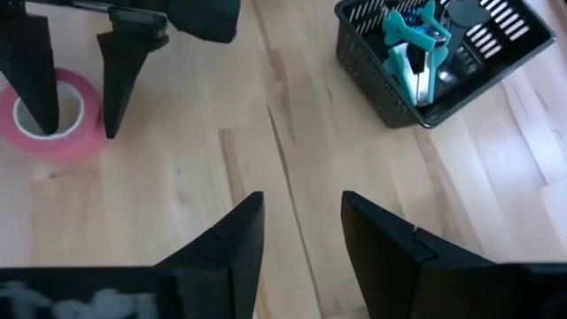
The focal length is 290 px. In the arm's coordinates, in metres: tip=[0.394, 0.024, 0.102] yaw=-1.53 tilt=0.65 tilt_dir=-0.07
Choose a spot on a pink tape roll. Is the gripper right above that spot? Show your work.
Pink tape roll: at (66, 147)
Where the gripper would land: (282, 225)
Offset right in the picture: about -0.146 m
Offset up in the picture: about 0.046 m
Picture right, in the arm's axes = (cos(yaw), sin(yaw)) = (cos(-1.53), sin(-1.53)) = (0.041, -0.999)
Picture up, in the arm's axes = (-sin(yaw), cos(yaw)) = (0.999, 0.041)
Move = offset right * picture right + offset up * picture up = -0.146 * (0.041, -0.999) + 0.046 * (0.999, 0.041) = (0.040, 0.148) m
New position = tip + move = (0.394, 0.024) + (0.040, 0.148) = (0.434, 0.172) m
Distance to move = sqrt(0.040^2 + 0.148^2) = 0.153 m
Lined up (within 0.02 m)? 0.153 >= 0.02, so no
